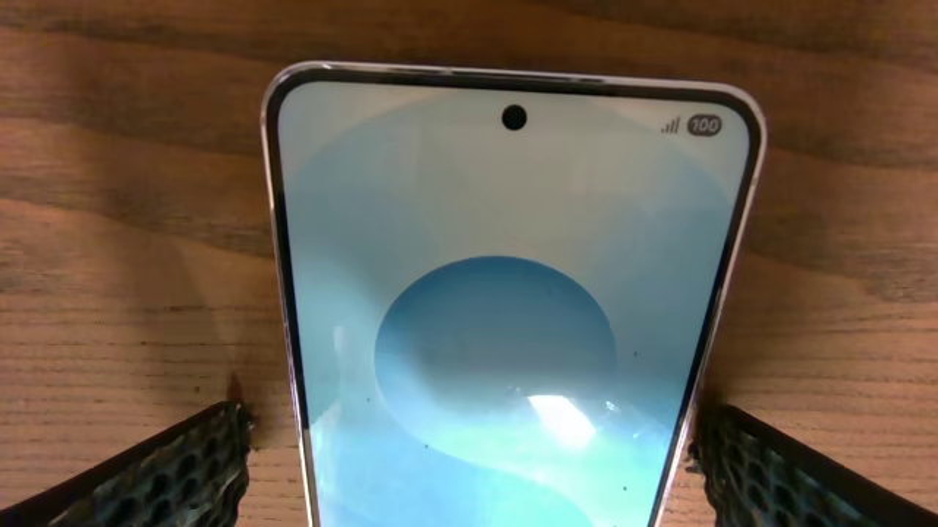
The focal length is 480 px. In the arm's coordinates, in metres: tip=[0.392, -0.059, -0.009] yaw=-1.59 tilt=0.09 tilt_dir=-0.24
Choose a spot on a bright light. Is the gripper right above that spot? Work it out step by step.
Bright light: pixel (564, 422)
Going straight down, the gripper lands at: (468, 432)
Error right in the image ≈ 0.017 m
Error up in the image ≈ 0.008 m
Image right, in the arm's axes = (cos(yaw), sin(yaw)) = (cos(-1.59), sin(-1.59)) = (-0.019, -1.000)
Image up, in the arm's axes = (-sin(yaw), cos(yaw)) = (1.000, -0.019)
Move = error right × image right + error up × image up = 0.017 × (-0.019, -1.000) + 0.008 × (1.000, -0.019) = (0.008, -0.017) m
Goal = tip + move = (0.392, -0.059) + (0.008, -0.017) = (0.400, -0.076) m
Length of the move = √(0.008² + (-0.017)²) = 0.019 m
Lined up (within 0.02 m)? 0.019 < 0.02, so yes
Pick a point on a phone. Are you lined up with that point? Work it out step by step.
Phone: pixel (509, 205)
Going straight down, the gripper lands at: (468, 432)
Error right in the image ≈ 0.005 m
Error up in the image ≈ 0.048 m
Image right, in the arm's axes = (cos(yaw), sin(yaw)) = (cos(-1.59), sin(-1.59)) = (-0.019, -1.000)
Image up, in the arm's axes = (-sin(yaw), cos(yaw)) = (1.000, -0.019)
Move = error right × image right + error up × image up = 0.005 × (-0.019, -1.000) + 0.048 × (1.000, -0.019) = (0.048, -0.006) m
Goal = tip + move = (0.392, -0.059) + (0.048, -0.006) = (0.440, -0.065) m
Length of the move = √(0.048² + (-0.006)²) = 0.048 m
Lined up (within 0.02 m)? 0.048 ≥ 0.02, so no
